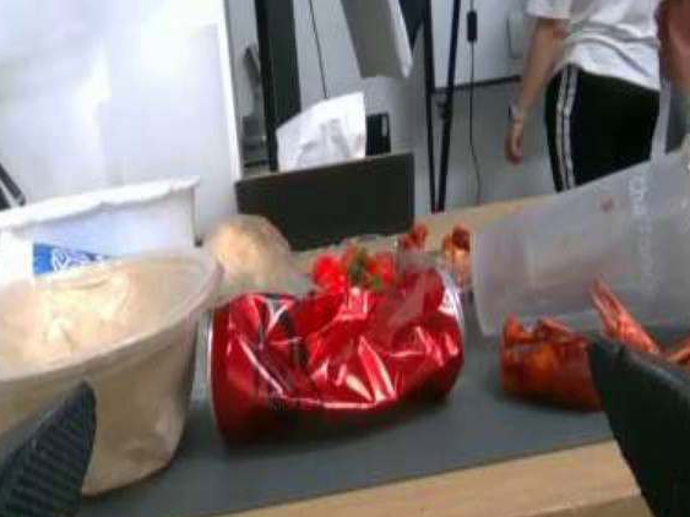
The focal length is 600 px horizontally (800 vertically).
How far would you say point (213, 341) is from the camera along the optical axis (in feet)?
0.960

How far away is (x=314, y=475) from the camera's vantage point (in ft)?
0.865

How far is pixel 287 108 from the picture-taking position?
999mm

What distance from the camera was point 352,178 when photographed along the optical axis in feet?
2.463

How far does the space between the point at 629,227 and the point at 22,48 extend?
0.741m

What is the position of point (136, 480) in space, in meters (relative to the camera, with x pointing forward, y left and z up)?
(0.271, 0.098, -0.079)

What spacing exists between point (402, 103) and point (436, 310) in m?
2.612

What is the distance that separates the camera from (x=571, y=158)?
87.53 inches

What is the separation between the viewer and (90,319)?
36.7cm

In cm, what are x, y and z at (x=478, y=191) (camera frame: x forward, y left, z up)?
(310.5, -66.5, 24.3)

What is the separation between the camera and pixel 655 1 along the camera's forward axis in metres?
2.131

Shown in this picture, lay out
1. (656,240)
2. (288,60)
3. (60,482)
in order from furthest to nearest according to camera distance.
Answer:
(288,60) → (656,240) → (60,482)

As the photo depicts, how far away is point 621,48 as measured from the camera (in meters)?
2.118

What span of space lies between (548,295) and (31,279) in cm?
31.7

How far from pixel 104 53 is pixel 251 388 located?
62.3 cm

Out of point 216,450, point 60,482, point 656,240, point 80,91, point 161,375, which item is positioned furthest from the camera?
point 80,91

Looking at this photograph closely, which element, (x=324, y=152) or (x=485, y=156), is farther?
(x=485, y=156)

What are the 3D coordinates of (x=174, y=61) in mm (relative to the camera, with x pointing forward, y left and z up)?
(791, 225, 194)

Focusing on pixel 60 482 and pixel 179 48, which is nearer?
pixel 60 482

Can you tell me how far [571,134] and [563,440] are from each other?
2.077m

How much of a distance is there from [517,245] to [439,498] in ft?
0.539

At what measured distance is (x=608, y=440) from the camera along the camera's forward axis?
0.892ft

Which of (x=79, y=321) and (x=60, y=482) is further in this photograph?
(x=79, y=321)
